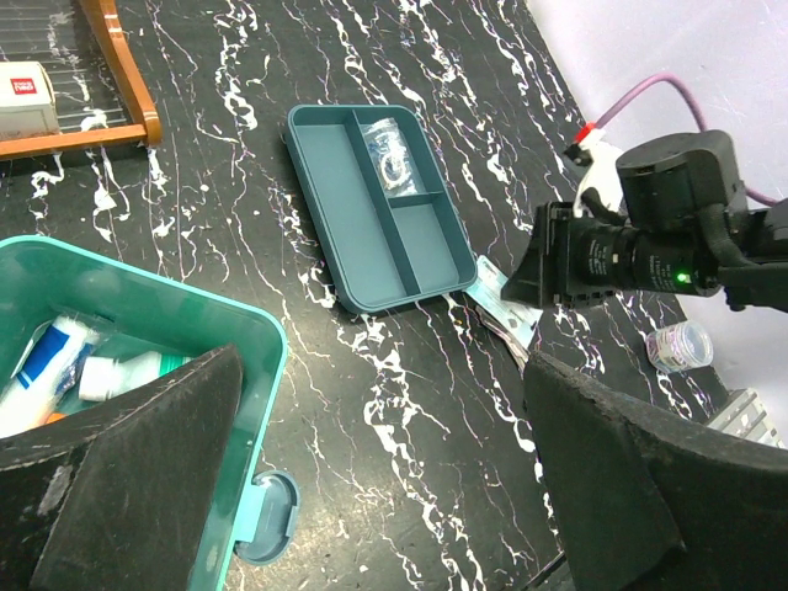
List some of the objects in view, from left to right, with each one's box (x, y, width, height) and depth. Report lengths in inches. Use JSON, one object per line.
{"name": "green plastic bin", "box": [0, 236, 287, 355], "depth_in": 10.8}
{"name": "white cardboard box", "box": [0, 62, 59, 78], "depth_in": 12.6}
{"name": "blue and white tube", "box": [0, 315, 100, 123], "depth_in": 11.7}
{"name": "wooden rack", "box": [0, 0, 163, 159], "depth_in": 13.8}
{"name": "white bottle", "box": [79, 351, 112, 50], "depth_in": 12.2}
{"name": "teal divided tray", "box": [286, 105, 190, 208], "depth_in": 19.2}
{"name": "clear plastic bag", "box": [362, 118, 63, 79], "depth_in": 20.1}
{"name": "clear plastic jar", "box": [645, 320, 68, 53], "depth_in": 23.6}

